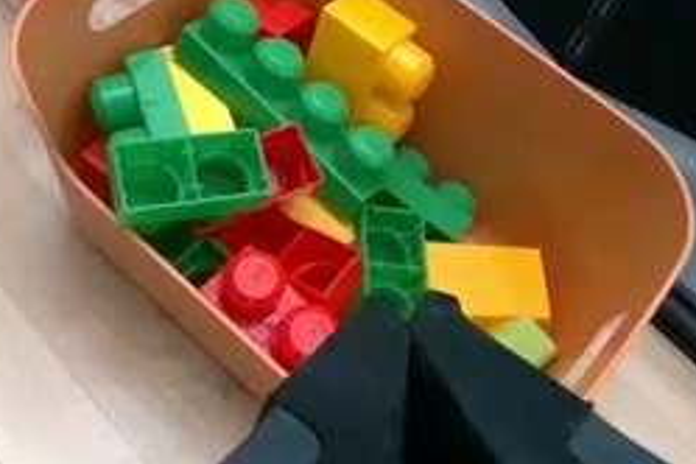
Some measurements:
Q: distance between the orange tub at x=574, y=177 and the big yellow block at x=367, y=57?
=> approximately 4.5 inches
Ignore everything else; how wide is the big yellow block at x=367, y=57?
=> approximately 2.4 inches
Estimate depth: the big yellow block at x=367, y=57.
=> approximately 17.3 inches
